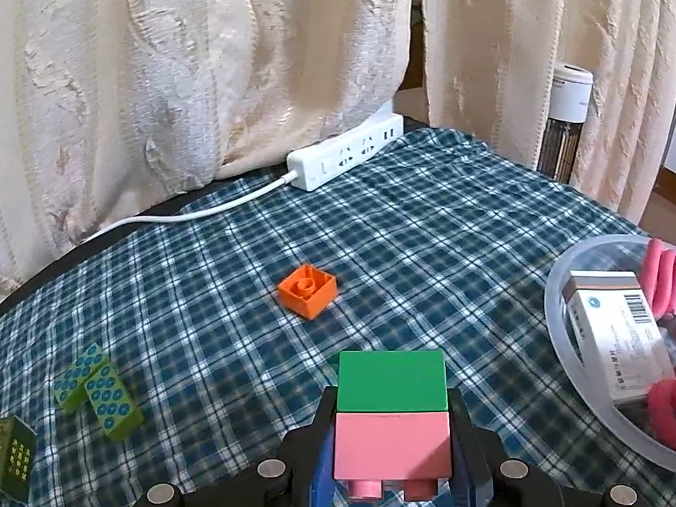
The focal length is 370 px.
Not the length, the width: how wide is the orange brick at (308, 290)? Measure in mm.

39 millimeters.

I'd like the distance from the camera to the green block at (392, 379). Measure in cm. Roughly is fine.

11 centimeters.

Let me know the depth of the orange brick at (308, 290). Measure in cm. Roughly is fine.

27 centimeters.

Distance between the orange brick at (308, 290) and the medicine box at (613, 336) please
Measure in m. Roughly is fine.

0.22 meters.

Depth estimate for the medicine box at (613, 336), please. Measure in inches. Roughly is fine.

8 inches.

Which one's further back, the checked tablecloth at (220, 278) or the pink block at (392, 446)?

The checked tablecloth.

